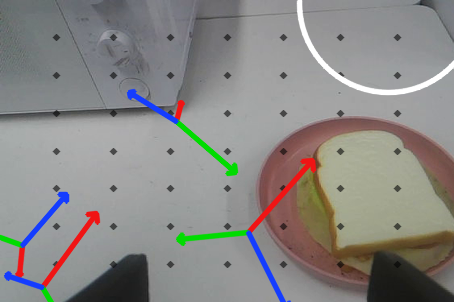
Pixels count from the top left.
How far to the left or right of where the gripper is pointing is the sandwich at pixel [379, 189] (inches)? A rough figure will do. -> right 5 in
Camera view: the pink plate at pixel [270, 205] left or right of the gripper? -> right
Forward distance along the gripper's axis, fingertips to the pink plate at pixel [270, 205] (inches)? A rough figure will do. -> 11 in
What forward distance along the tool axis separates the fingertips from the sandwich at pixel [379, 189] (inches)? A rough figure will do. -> 10 in
